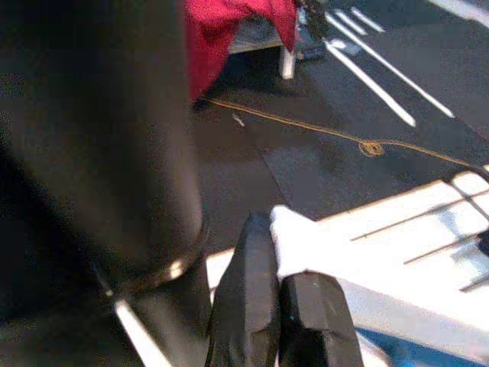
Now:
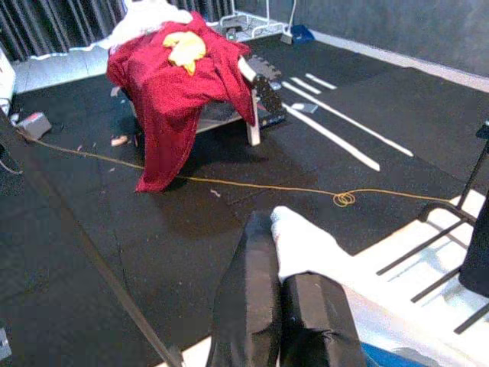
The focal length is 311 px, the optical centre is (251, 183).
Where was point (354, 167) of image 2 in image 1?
[387, 118]
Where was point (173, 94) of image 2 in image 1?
[213, 1]
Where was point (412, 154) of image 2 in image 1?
[451, 115]
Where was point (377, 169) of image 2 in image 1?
[412, 124]
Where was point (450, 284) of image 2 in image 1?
[465, 248]
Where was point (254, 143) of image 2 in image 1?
[286, 76]
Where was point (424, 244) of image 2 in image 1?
[444, 205]
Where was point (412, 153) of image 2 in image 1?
[452, 113]
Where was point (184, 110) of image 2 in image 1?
[221, 21]
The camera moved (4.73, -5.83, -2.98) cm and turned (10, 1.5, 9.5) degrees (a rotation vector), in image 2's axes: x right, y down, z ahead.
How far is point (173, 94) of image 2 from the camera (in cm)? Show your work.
Match in image 1: (213, 1)
Lens distortion: small
With the camera's turn undone = (213, 1) rotated by (-10, -1.5, -9.5) degrees = (185, 75)
Parallax in y = 75 − 94 = -19 px
Pixels from centre = 75 − 183 = -108 px
Depth = (focal length × move down − pixels from centre × move ahead) / parallax = (311 × (-5.83) − (-108) × (-2.98)) / (-19) = (-1813.13 − 321.84) / (-19) = -2134.97 / (-19) = 112.4 cm
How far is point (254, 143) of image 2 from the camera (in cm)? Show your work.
Match in image 1: (286, 76)
Lens distortion: small
With the camera's turn undone = (286, 76) rotated by (-10, -1.5, -9.5) degrees = (264, 130)
Parallax in y = 130 − 143 = -13 px
Pixels from centre = 130 − 183 = -53 px
Depth = (focal length × move down − pixels from centre × move ahead) / parallax = (311 × (-5.83) − (-53) × (-2.98)) / (-13) = (-1813.13 − 157.94) / (-13) = -1971.07 / (-13) = 151.6 cm
